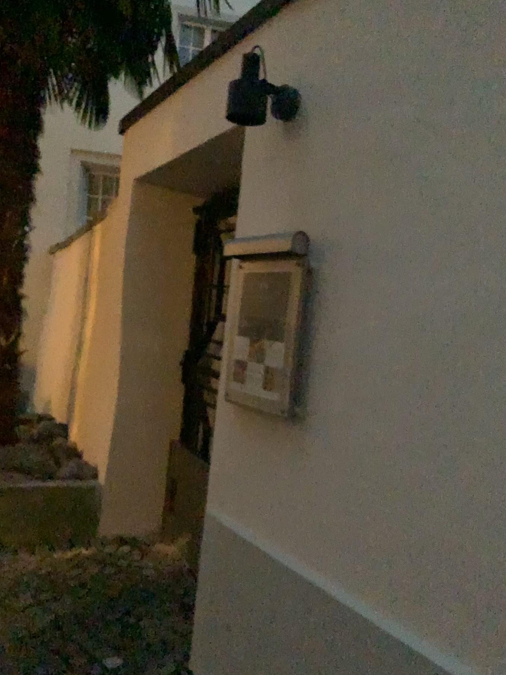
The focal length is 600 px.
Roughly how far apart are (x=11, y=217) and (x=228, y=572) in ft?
10.7

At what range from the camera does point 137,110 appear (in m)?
3.60

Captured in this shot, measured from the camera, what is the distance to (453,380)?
143cm

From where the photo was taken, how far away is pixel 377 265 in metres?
1.67

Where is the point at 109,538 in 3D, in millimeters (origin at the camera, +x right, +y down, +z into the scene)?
(-842, 1182, 3546)

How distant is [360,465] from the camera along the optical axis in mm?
1656

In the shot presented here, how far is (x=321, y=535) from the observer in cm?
176

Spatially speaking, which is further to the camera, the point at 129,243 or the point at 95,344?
the point at 95,344

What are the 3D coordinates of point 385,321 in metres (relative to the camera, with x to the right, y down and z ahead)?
(0.36, -0.04, 1.63)

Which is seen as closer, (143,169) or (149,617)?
(149,617)

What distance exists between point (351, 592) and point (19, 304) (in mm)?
3603

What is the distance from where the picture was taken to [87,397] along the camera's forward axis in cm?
425

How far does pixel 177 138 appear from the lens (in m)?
2.93

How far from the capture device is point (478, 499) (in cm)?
135

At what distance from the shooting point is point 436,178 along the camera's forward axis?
5.06ft

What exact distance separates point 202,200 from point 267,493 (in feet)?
6.92

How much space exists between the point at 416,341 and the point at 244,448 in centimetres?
83

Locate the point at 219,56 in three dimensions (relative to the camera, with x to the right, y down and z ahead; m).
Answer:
(-0.14, -1.21, 2.60)

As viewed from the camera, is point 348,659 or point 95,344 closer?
point 348,659

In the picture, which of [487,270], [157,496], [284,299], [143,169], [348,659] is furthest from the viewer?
[157,496]

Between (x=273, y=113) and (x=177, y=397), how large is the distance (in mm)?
2080

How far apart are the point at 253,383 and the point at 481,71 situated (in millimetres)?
1128

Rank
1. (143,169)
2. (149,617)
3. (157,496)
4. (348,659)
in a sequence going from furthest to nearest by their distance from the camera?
(157,496) → (143,169) → (149,617) → (348,659)
